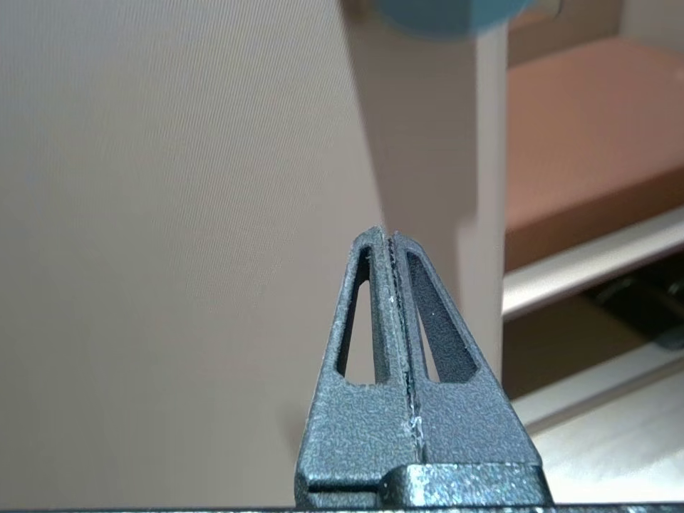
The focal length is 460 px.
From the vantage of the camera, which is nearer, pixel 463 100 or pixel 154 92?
pixel 154 92

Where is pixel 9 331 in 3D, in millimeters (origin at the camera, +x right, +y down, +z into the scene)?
(-213, 48, 297)

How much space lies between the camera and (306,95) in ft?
0.909

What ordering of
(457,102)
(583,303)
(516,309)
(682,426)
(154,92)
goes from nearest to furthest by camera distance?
(154,92)
(457,102)
(516,309)
(682,426)
(583,303)

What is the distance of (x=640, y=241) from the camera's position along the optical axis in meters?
0.647

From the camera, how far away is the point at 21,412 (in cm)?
33.5

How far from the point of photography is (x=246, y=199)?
0.301m

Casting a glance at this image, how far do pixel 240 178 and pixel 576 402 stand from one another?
822 mm

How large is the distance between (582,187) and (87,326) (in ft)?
1.946

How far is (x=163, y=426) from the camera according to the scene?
39.2 cm

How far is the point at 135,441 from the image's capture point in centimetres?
39.0

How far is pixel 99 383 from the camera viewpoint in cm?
34.4

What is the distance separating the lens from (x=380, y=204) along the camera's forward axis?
0.339 m

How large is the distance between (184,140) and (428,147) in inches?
6.34

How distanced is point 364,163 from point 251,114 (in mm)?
83

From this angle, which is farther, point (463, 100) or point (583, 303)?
point (583, 303)

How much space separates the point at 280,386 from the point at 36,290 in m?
0.207

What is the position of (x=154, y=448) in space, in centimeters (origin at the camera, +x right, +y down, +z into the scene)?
(-16.3, 16.7, 40.2)

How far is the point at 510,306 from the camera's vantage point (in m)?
0.612

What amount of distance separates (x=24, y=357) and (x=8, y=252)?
8.3cm

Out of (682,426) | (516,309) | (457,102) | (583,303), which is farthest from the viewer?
(583,303)

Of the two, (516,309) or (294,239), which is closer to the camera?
(294,239)

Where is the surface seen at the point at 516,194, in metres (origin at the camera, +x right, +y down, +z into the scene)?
(0.235, -0.084, 0.628)
